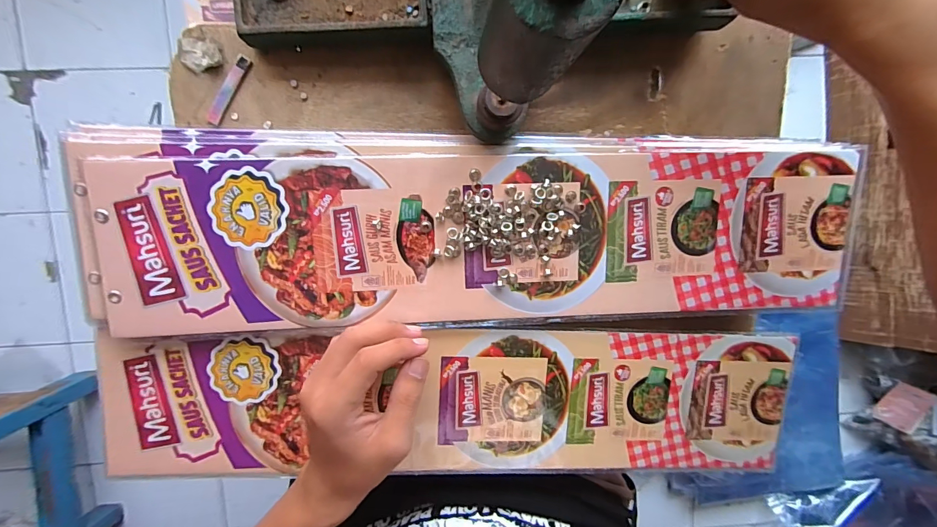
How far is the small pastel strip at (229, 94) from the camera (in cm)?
30.5
